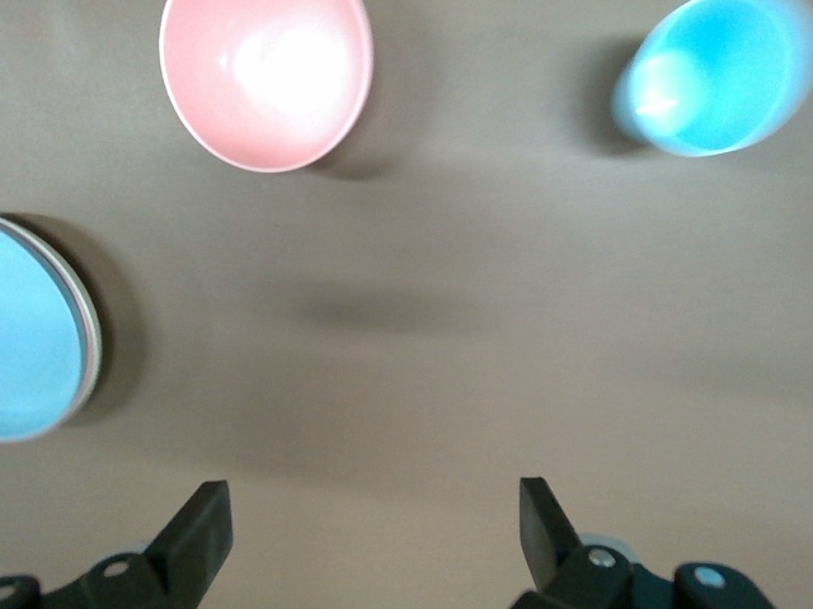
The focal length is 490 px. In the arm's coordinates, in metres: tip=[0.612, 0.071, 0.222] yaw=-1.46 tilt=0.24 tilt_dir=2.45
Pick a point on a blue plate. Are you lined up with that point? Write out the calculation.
Blue plate: at (48, 322)
Spot straight below the gripper: (442, 302)
Offset right in the picture ≈ -0.333 m
Offset up in the picture ≈ -0.021 m
Picture right, in the arm's axes = (cos(yaw), sin(yaw)) = (cos(-1.46), sin(-1.46)) = (0.111, -0.994)
Picture up, in the arm's axes = (-sin(yaw), cos(yaw)) = (0.994, 0.111)
Move = offset right · picture right + offset up · picture up = -0.333 · (0.111, -0.994) + (-0.021) · (0.994, 0.111) = (-0.058, 0.329) m
Goal = tip + move = (0.612, 0.071) + (-0.058, 0.329) = (0.554, 0.400) m
Distance to move = √((-0.058)² + 0.329²) = 0.334 m
Lined up (within 0.02 m)? 0.334 ≥ 0.02, so no
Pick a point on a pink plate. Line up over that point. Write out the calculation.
Pink plate: at (267, 76)
Spot straight below the gripper: (442, 302)
Offset right in the picture ≈ -0.123 m
Offset up in the picture ≈ 0.165 m
Picture right, in the arm's axes = (cos(yaw), sin(yaw)) = (cos(-1.46), sin(-1.46)) = (0.111, -0.994)
Picture up, in the arm's axes = (-sin(yaw), cos(yaw)) = (0.994, 0.111)
Move = offset right · picture right + offset up · picture up = -0.123 · (0.111, -0.994) + 0.165 · (0.994, 0.111) = (0.150, 0.141) m
Goal = tip + move = (0.612, 0.071) + (0.150, 0.141) = (0.762, 0.212) m
Distance to move = √(0.150² + 0.141²) = 0.206 m
Lined up before the move (within 0.02 m)? 0.206 ≥ 0.02, so no
